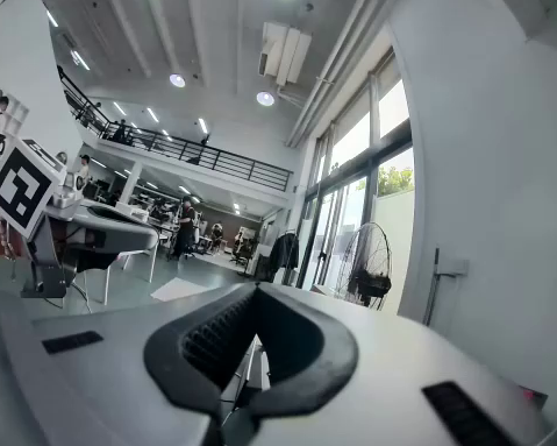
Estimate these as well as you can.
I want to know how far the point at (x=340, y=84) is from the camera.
approximately 3353 millimeters
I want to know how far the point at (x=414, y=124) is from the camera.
approximately 1248 millimeters
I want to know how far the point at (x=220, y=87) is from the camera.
approximately 5050 millimeters
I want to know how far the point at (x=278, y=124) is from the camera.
approximately 6110 millimeters
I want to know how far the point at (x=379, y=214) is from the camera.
approximately 2107 millimeters
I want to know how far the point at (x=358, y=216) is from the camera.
approximately 2541 millimeters
